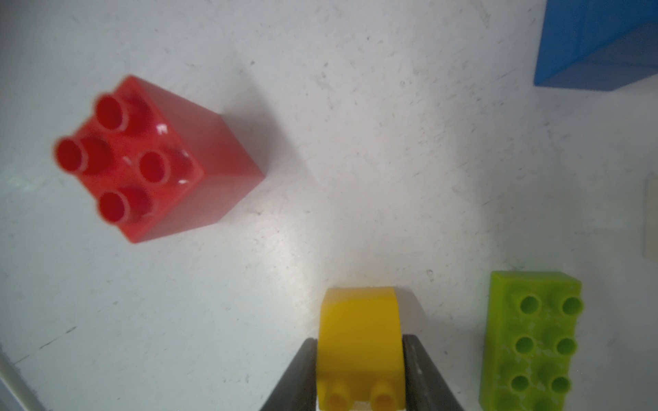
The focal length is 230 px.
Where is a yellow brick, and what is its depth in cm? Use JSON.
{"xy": [360, 369], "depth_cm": 7.8}
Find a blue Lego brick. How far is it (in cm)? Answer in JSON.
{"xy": [599, 36], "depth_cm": 6.4}
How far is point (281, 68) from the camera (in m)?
0.091
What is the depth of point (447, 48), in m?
0.087
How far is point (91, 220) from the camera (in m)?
0.103
